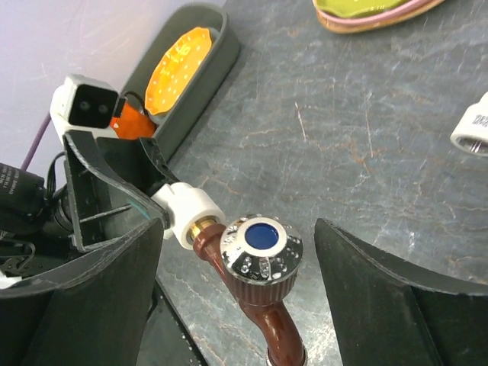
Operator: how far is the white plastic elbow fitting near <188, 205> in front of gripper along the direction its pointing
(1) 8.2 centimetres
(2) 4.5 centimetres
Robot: 2
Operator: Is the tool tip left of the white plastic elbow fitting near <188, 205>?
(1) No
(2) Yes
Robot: 1
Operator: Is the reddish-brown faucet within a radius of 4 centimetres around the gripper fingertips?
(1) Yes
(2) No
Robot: 1
